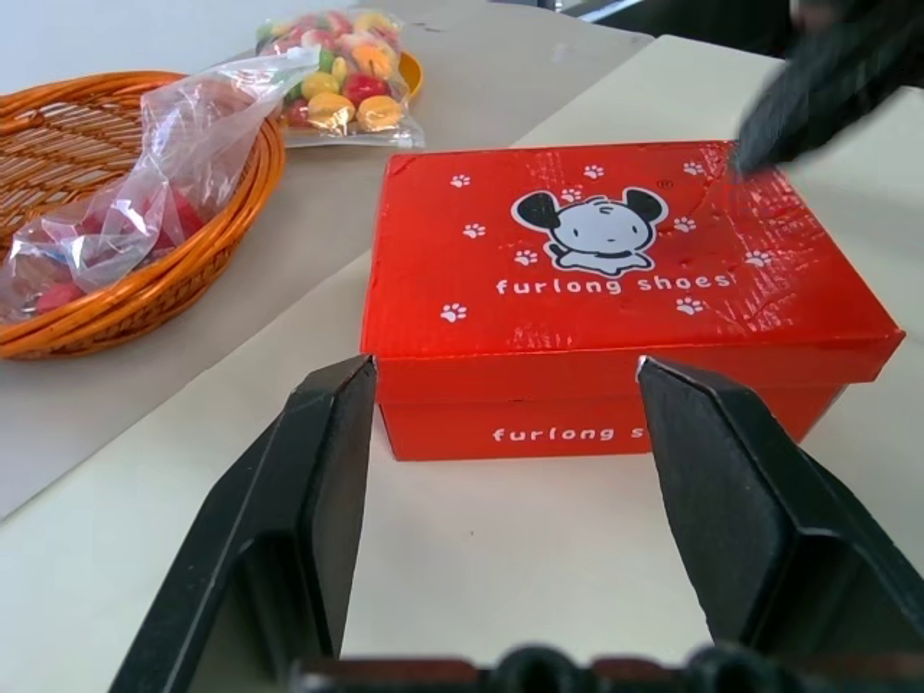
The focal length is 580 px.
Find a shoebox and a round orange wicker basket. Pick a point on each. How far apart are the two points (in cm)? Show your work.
Shoebox: at (534, 270), depth ≈ 21.9 cm
Round orange wicker basket: at (68, 133), depth ≈ 40.6 cm
Difference in the image plane ≈ 33.6 cm
Depth difference = 40.6 - 21.9 = 18.7 cm
Total distance = √(difference in the image plane² + depth difference²) = √(33.6² + 18.7²) = 38.5 cm
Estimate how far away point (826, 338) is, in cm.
18.8
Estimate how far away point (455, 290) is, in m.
0.215
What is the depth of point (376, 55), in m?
0.457
